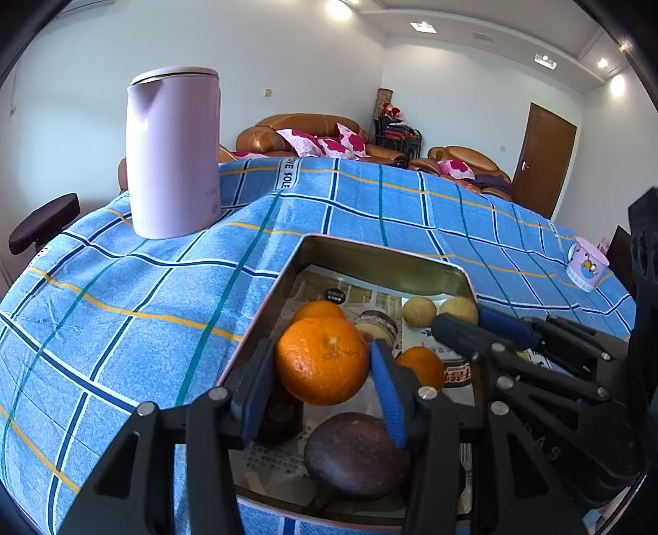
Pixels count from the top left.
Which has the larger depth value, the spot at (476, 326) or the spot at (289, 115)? The spot at (289, 115).
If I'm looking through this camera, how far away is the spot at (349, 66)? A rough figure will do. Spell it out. Two hundred sixty-one centimetres.
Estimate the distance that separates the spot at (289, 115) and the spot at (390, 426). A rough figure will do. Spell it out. Two hundred eighty-one centimetres.
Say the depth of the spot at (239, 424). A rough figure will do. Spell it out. Seven centimetres.
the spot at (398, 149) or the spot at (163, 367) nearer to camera The spot at (163, 367).
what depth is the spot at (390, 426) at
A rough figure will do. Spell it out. Seven centimetres.
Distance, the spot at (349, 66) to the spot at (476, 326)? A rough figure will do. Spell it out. Four hundred centimetres.
